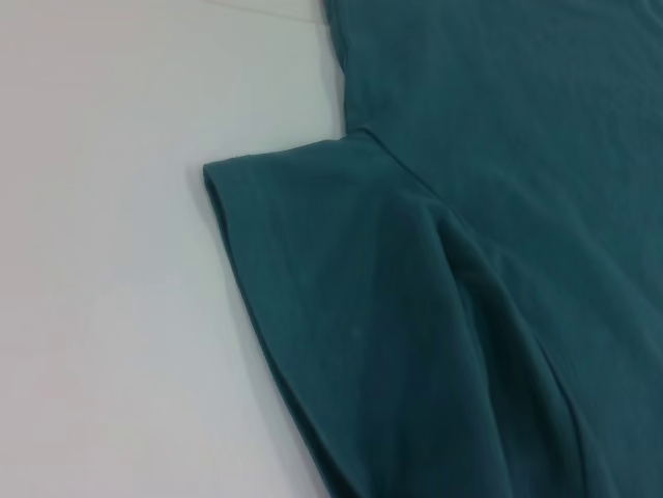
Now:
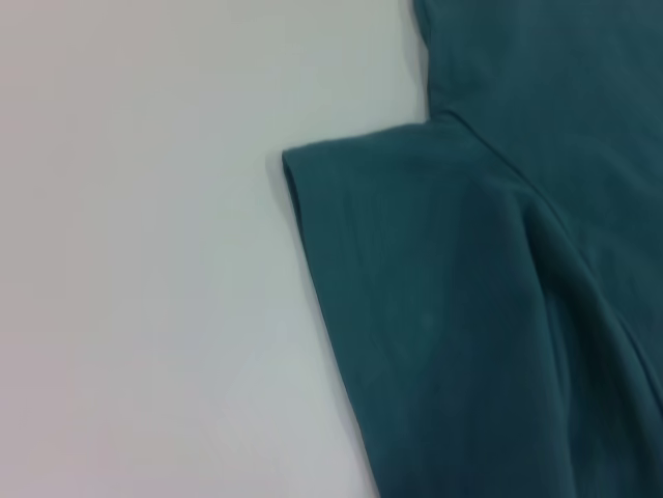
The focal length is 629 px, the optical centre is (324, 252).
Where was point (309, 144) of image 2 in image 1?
[230, 155]
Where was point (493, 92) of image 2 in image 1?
[405, 115]
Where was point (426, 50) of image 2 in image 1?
[341, 73]
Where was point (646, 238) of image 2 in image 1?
[546, 251]
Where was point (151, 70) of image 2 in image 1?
[64, 75]
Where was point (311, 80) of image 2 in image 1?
[230, 94]
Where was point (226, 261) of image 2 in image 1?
[145, 269]
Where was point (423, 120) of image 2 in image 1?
[339, 137]
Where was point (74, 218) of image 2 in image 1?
out of view
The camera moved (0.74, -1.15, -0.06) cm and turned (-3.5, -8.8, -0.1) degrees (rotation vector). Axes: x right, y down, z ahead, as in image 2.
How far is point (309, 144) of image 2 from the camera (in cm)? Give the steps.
In image 1: (230, 155)
Lens distortion: small
With the camera's turn undone = (230, 155) rotated by (3.5, 8.8, 0.1) degrees = (327, 116)
Shift in y = 116 - 144 = -28 px
Pixels from centre = 116 - 252 = -136 px
Depth = (focal length · move down - pixels from centre · move ahead) / shift = (629 · (-1.15) - (-136) · (-0.06)) / (-28) = (-723.35 - 8.16) / (-28) = -731.51 / (-28) = 26.1 cm
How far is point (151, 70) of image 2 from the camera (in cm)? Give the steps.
In image 1: (64, 75)
Lens distortion: small
With the camera's turn undone = (64, 75) rotated by (3.5, 8.8, 0.1) degrees = (168, 42)
Shift in y = 42 - 70 = -28 px
Pixels from centre = 42 - 252 = -210 px
Depth = (focal length · move down - pixels from centre · move ahead) / shift = (629 · (-1.15) - (-210) · (-0.06)) / (-28) = (-723.35 - 12.6) / (-28) = -735.95 / (-28) = 26.3 cm
